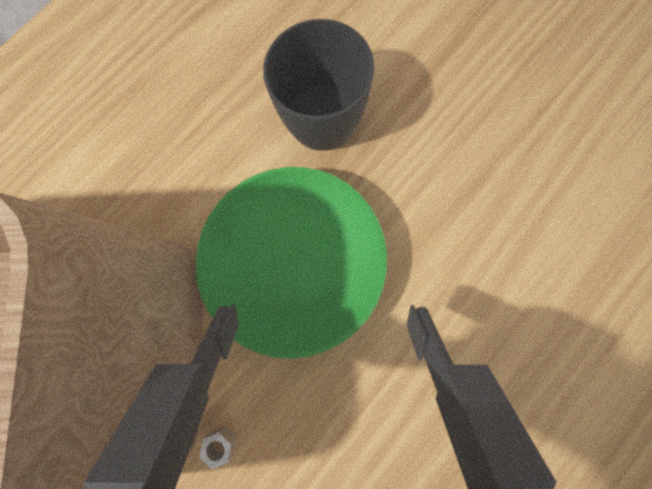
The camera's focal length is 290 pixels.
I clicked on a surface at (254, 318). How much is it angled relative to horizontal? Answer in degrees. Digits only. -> 36
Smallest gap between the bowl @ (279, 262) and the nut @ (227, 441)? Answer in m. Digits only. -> 0.062
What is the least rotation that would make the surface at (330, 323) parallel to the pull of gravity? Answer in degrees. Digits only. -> 50
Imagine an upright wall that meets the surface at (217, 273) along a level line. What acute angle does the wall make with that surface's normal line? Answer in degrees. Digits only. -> 43
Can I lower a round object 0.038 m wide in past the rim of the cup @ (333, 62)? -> Yep.
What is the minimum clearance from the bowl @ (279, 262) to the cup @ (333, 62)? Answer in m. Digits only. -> 0.020
